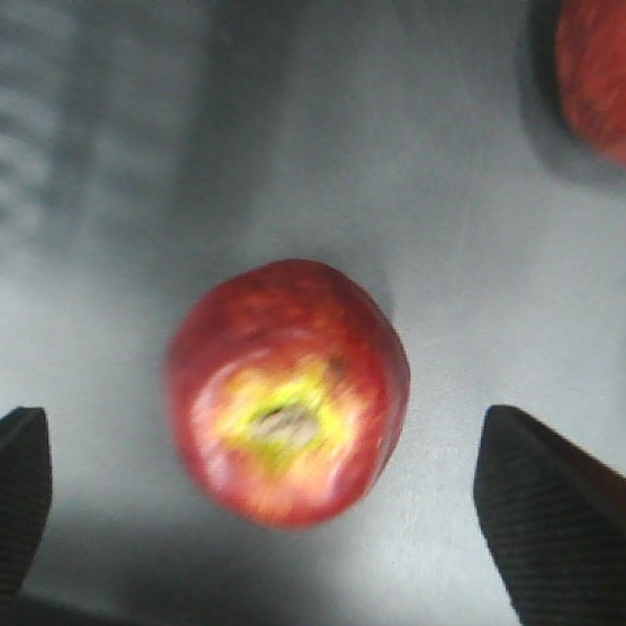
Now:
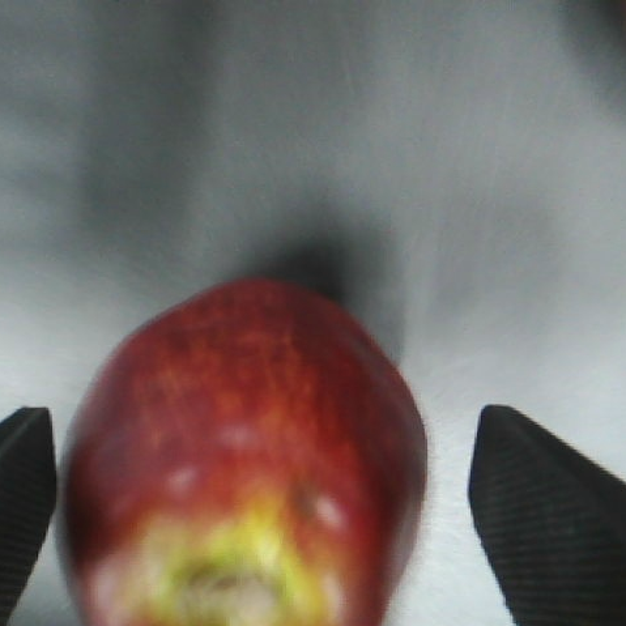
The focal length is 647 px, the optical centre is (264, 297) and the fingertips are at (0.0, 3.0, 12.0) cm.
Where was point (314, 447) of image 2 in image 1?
[344, 342]
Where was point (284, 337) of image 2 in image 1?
[325, 286]
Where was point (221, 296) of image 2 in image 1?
[281, 264]
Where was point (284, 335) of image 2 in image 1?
[325, 284]
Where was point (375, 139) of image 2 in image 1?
[385, 177]
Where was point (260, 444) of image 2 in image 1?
[312, 337]
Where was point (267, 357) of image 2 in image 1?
[315, 294]
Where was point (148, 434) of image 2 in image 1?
[242, 326]
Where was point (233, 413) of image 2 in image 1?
[295, 320]
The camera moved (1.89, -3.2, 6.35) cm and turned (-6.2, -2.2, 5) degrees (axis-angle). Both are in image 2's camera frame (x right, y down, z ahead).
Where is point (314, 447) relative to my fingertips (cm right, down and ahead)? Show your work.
In image 1: (344, 342)
Lens distortion: small
Without the rotation = (344, 342) rotated by (6.2, 2.2, -5) degrees = (370, 264)
Parallax in y = 264 - 447 = -183 px
Pixels from centre = 264 - 297 = -33 px
Depth = (focal length * move down - pixels from centre * move ahead) / parallax = (647 * (-3.2) - (-33) * 6.35) / (-183) = (-2070.4 - (-209.55)) / (-183) = -1860.85 / (-183) = 10.2 cm
Right of the camera = (x - centre x) * depth / focal length = (314 - 264) * 10.2 / 647 = 0.8 cm
Down from the camera = (y - centre y) * depth / focal length = (447 - 297) * 10.2 / 647 = 2.4 cm
Offset = (right, down, depth) - fingertips = (0.8, 2.4, 10.2) - (0.0, 3.0, 12.0) = (0.8, -0.6, -1.8) cm
Between the fingers? maybe
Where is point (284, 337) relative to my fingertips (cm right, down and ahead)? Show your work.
In image 1: (325, 286)
Lens distortion: small
Without the rotation = (325, 286) rotated by (6.2, 2.2, -5) degrees = (346, 209)
Parallax in y = 209 - 337 = -128 px
Pixels from centre = 209 - 297 = -88 px
Depth = (focal length * move down - pixels from centre * move ahead) / parallax = (647 * (-3.2) - (-88) * 6.35) / (-128) = (-2070.4 - (-558.8)) / (-128) = -1511.6 / (-128) = 11.8 cm
Right of the camera = (x - centre x) * depth / focal length = (284 - 264) * 11.8 / 647 = 0.4 cm
Down from the camera = (y - centre y) * depth / focal length = (337 - 297) * 11.8 / 647 = 0.7 cm
Offset = (right, down, depth) - fingertips = (0.4, 0.7, 11.8) - (0.0, 3.0, 12.0) = (0.4, -2.3, -0.2) cm
Between the fingers? no
